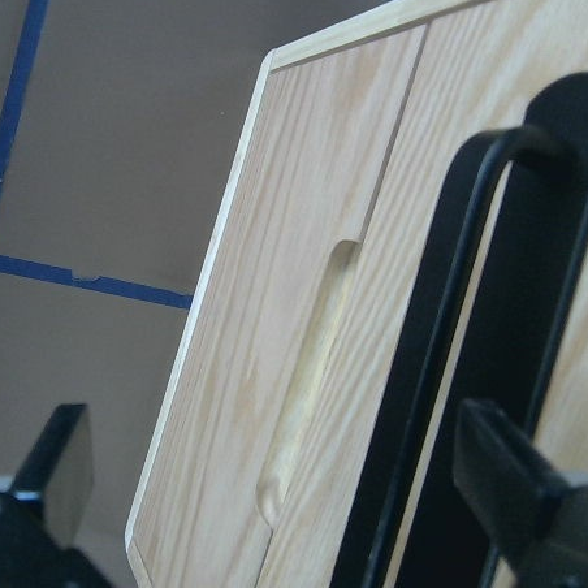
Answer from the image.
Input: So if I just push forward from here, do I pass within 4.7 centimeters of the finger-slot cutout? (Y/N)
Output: Y
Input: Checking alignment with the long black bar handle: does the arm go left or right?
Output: right
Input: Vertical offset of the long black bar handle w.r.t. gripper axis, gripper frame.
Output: 2.2 centimeters up
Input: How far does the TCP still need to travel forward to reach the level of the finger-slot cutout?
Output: 9.9 centimeters
